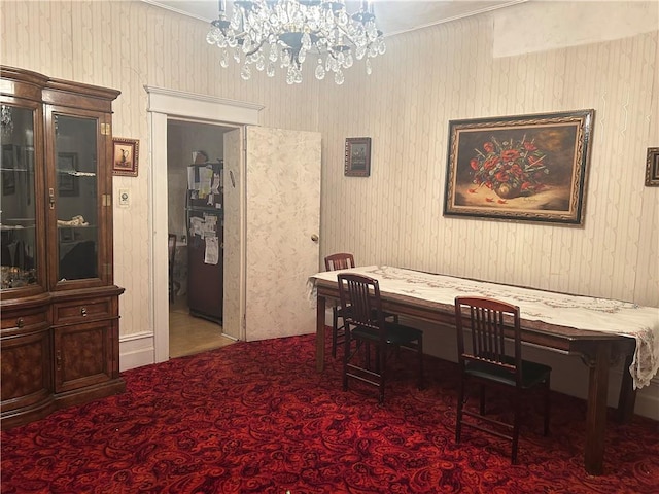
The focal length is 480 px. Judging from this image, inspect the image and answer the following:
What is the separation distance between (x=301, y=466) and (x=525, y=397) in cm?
182

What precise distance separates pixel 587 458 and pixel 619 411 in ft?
2.54

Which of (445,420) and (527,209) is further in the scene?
(527,209)

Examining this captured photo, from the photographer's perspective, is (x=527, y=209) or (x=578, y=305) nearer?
(x=578, y=305)

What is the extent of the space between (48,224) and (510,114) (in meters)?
3.45

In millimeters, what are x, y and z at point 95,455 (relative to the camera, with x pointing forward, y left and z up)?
(2678, 1302, -1159)

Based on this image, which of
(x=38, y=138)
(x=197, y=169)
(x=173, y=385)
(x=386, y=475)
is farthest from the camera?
(x=197, y=169)

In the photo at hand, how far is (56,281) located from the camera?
3.16 metres

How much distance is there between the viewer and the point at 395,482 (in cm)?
249

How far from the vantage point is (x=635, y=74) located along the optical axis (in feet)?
10.7

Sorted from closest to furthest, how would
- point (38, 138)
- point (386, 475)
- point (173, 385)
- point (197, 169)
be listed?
point (386, 475), point (38, 138), point (173, 385), point (197, 169)

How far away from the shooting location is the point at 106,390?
134 inches

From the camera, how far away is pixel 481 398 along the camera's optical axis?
125 inches

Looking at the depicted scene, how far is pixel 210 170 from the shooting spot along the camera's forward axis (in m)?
5.39

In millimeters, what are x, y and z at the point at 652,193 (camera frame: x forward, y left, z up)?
(3225, -2160, 355)

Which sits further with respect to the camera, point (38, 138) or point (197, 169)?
point (197, 169)

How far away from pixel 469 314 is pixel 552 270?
1.15m

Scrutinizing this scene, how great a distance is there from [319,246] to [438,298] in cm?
229

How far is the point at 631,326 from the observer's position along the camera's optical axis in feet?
8.47

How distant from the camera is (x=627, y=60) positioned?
328cm

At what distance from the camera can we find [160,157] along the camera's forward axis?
4.06m

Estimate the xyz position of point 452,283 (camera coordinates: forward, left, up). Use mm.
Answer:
(3785, -967, -287)

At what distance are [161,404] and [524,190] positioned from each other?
3.12 m
